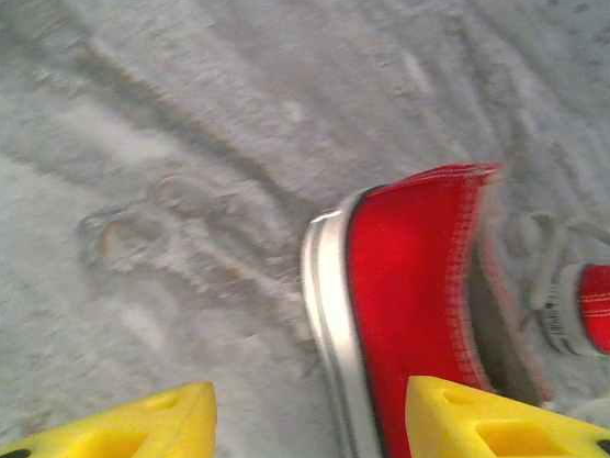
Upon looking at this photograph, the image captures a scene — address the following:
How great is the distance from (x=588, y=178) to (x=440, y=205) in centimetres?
37.3

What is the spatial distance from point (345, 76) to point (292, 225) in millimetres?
95

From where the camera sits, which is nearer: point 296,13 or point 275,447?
point 275,447

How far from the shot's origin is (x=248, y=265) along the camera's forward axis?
16.7cm

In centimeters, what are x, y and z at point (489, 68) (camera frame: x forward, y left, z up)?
(34.4, -14.7, 12.7)

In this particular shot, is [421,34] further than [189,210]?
Yes

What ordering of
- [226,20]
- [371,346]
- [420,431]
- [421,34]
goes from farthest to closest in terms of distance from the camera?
[421,34] > [226,20] > [371,346] > [420,431]

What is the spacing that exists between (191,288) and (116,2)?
0.353 ft

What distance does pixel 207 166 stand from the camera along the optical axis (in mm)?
166

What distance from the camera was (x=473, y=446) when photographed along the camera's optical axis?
6.2 cm

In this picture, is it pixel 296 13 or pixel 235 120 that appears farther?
pixel 296 13

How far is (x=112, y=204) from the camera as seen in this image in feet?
0.460

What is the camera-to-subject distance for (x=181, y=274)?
0.489 feet

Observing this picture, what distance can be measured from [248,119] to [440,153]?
0.140 m

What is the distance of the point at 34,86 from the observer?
13.4 cm

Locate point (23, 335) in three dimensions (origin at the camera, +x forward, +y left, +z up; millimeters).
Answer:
(117, 78, -30)

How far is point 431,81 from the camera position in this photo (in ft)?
0.930

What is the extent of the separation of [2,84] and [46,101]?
1.2cm

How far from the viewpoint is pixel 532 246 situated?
319mm

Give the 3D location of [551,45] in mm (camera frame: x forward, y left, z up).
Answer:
(452, -257, 191)

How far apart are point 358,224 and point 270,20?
4.26 inches

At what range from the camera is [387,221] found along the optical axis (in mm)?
164

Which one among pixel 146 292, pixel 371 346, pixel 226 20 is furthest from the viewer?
pixel 226 20
